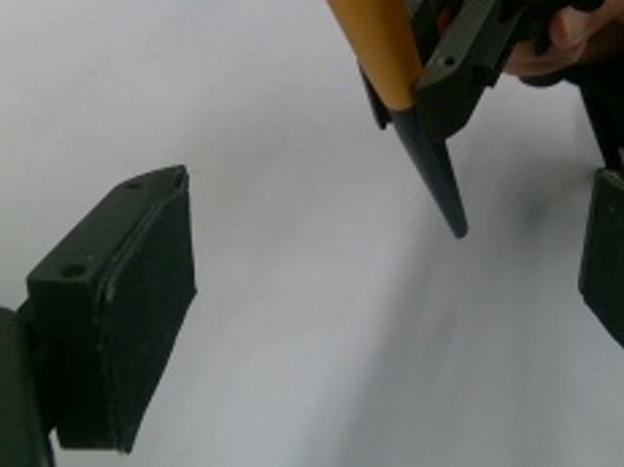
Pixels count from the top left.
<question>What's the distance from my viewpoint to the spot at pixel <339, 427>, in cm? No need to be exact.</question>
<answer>23 centimetres.</answer>
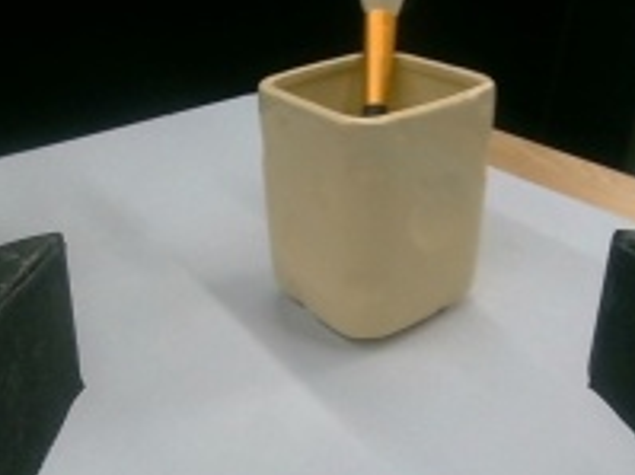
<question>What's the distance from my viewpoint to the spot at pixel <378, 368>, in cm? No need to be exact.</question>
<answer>31 centimetres.</answer>
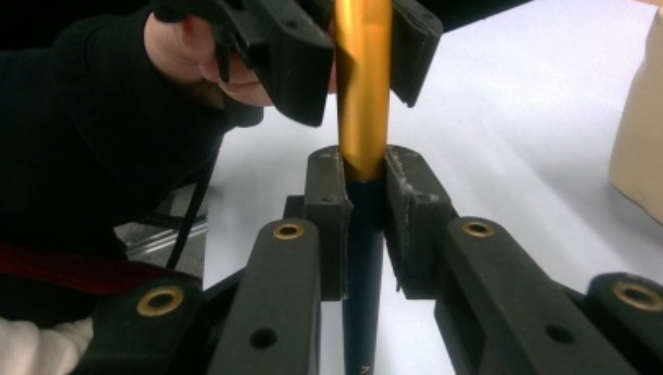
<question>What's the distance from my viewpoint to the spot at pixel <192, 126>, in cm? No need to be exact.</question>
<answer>24 centimetres.</answer>
